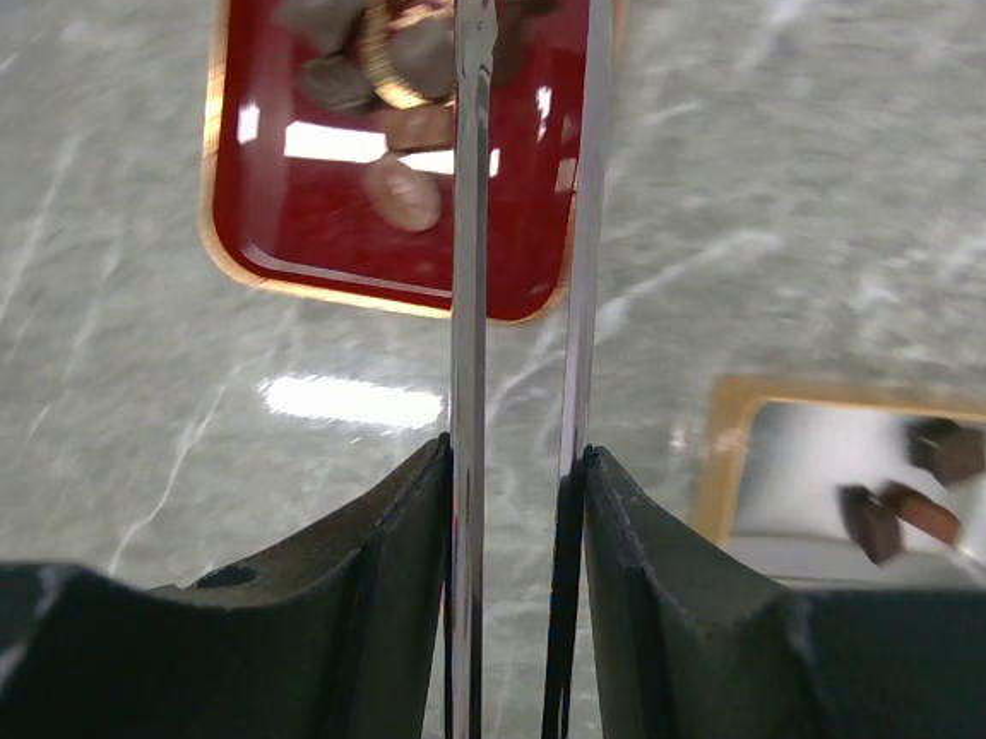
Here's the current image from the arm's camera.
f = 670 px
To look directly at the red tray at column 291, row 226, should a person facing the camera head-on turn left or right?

right

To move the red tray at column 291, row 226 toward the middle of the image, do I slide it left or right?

right

